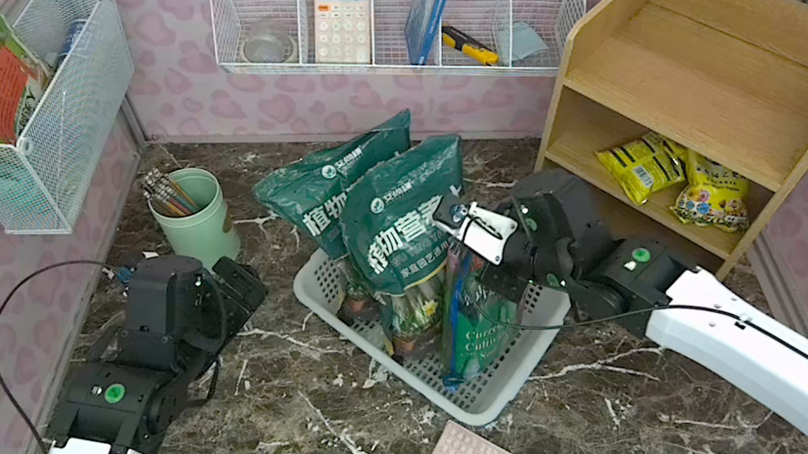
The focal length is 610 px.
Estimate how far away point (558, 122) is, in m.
0.923
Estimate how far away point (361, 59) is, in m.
0.972
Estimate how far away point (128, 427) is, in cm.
47.1
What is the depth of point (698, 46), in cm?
90.6
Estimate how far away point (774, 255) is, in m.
1.108
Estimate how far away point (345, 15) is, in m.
0.956
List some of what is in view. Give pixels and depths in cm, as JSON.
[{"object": "yellow floral fertilizer packet", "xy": [714, 194], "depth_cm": 85.1}, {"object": "yellow fertilizer packet", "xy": [643, 166], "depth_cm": 90.6}, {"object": "clear glass bowl", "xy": [256, 48], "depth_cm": 98.4}, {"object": "yellow utility knife", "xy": [470, 46], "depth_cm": 98.9}, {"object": "white orange calculator", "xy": [341, 8], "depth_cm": 95.5}, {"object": "blue book", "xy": [429, 2], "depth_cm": 88.1}]
